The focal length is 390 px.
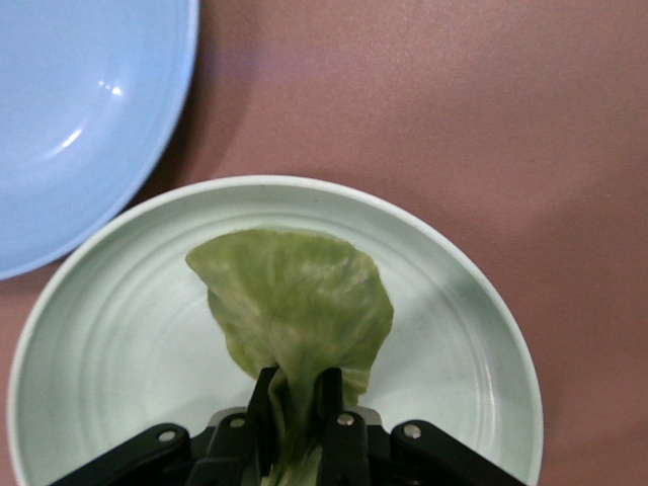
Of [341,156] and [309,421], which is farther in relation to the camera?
[341,156]

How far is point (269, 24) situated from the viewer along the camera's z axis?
0.142 m

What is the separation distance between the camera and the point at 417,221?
5.05 inches

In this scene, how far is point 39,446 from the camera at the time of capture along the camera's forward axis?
146 mm

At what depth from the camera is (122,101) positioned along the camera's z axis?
0.477 feet

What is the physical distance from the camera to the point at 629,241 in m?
0.150

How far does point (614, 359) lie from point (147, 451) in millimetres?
174

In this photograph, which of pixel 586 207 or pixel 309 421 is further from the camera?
pixel 586 207

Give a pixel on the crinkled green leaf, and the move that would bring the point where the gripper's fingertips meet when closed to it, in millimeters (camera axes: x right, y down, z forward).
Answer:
[294,298], offset (0, -41, -27)

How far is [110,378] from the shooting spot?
155 millimetres

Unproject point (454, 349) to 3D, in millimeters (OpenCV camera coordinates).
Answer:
(50, 42, 154)

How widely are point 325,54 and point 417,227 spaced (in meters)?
0.073

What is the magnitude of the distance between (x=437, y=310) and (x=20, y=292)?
175 mm

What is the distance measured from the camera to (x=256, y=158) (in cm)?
15.1

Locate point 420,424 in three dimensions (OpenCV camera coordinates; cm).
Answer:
(2.7, 5.1, 11.0)

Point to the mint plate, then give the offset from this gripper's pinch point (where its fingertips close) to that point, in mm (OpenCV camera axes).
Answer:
(456, 335), offset (61, -24, -11)

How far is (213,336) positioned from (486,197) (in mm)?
119

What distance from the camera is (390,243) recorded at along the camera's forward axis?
0.139 metres
